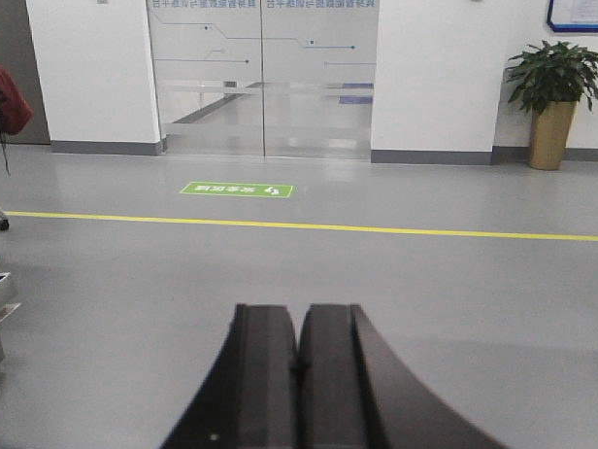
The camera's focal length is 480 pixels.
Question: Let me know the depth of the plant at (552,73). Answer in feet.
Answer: Roughly 11.1 feet

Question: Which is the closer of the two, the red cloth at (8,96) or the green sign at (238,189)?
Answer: The red cloth

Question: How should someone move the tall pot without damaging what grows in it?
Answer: Hold the pot firmly by its body and keep it upright, rather than pulling on the leaves.

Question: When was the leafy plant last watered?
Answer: The photo can't show when the plant was last watered.

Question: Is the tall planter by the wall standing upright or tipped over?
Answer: It is standing upright.

